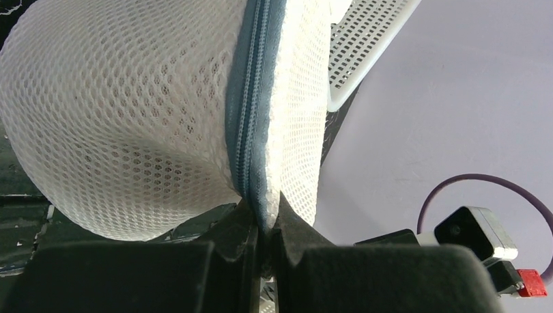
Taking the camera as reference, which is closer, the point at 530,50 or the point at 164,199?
the point at 164,199

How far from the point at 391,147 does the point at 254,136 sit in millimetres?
738

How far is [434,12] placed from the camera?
75.2cm

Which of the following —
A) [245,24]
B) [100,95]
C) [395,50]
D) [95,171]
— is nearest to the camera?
[245,24]

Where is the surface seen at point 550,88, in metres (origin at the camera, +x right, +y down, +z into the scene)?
(0.578, -0.143, 0.628)

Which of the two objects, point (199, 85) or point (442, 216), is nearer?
point (199, 85)

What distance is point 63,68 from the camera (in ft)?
0.40

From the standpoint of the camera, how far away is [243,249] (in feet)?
0.23

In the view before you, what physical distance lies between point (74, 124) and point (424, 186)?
0.75m

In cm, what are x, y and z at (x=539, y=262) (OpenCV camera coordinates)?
(53.4, 21.5, 60.1)

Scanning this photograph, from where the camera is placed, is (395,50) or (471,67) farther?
(395,50)

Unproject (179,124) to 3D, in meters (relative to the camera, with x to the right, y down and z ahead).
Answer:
(-0.036, -0.012, 0.108)

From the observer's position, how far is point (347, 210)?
2.615ft

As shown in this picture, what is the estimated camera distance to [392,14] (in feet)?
1.59

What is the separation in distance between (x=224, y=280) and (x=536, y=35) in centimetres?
88.1

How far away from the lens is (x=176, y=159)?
12.4 cm

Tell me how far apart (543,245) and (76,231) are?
31.90 inches

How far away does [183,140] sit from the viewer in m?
0.11

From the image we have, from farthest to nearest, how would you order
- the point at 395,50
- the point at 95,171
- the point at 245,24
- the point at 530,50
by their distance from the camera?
1. the point at 395,50
2. the point at 530,50
3. the point at 95,171
4. the point at 245,24

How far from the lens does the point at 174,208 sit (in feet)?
0.47

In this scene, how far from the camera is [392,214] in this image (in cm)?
74.3

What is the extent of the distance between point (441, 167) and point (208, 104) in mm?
735

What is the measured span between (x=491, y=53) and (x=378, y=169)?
1.201 feet
